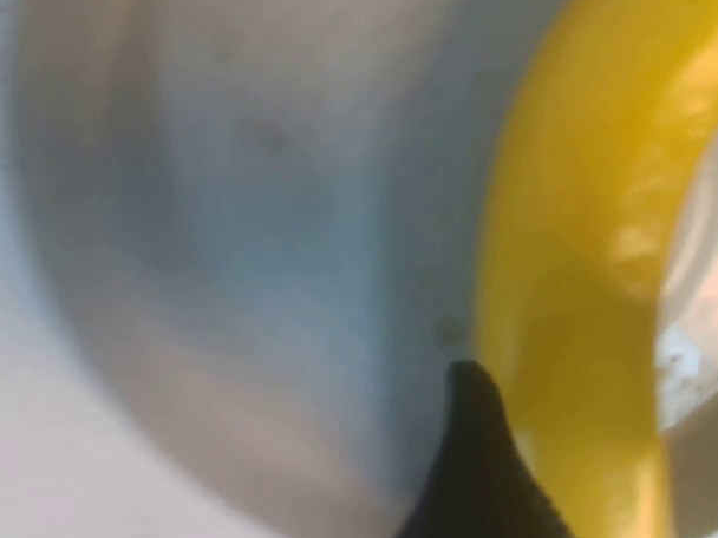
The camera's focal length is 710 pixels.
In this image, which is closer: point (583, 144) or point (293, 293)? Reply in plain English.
For point (583, 144) versus point (293, 293), closer to the camera is point (583, 144).
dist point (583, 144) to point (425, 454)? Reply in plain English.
Going straight from point (583, 144) to point (425, 454) covers 0.085 metres.
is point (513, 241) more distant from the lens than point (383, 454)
No.
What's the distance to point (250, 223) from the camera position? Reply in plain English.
The depth of point (250, 223) is 0.165 metres.
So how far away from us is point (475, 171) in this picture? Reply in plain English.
Point (475, 171) sits 0.164 metres from the camera.
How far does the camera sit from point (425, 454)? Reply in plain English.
Point (425, 454) is at a depth of 0.179 metres.
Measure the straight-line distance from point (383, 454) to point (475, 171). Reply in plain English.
Measured in 3D, the distance from point (383, 454) to point (475, 171) is 0.074 metres.
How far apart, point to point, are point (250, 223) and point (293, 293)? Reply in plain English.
The Euclidean distance from point (250, 223) to point (293, 293) measures 0.019 metres.
